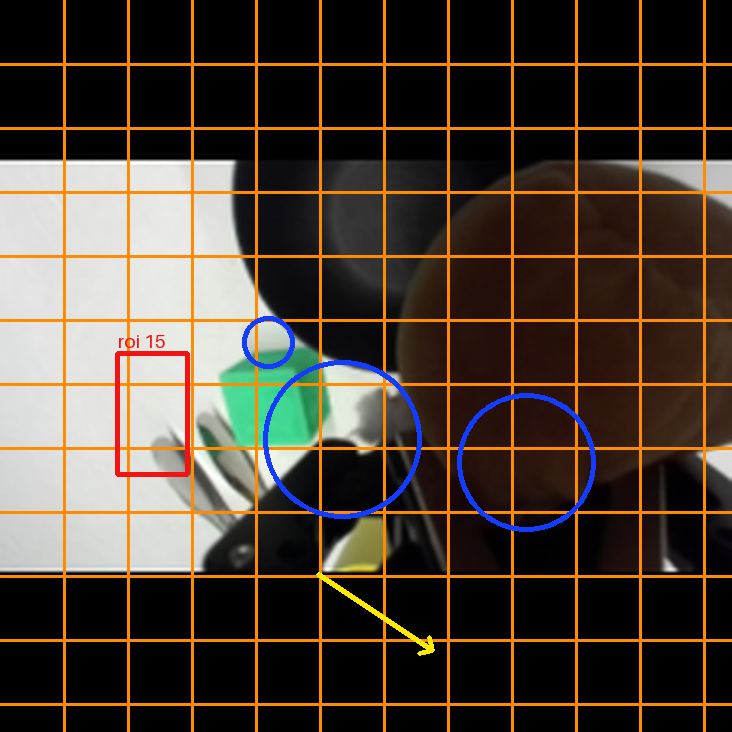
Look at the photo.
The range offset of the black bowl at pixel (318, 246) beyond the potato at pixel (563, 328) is 177 millimeters.
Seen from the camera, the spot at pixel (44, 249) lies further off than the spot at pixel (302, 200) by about 66 millimeters.
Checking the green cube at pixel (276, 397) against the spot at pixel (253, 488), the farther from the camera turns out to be the spot at pixel (253, 488).
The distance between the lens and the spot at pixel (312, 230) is 263 millimeters.
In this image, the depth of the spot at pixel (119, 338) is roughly 332 millimeters.
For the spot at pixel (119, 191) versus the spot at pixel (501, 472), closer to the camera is the spot at pixel (501, 472).
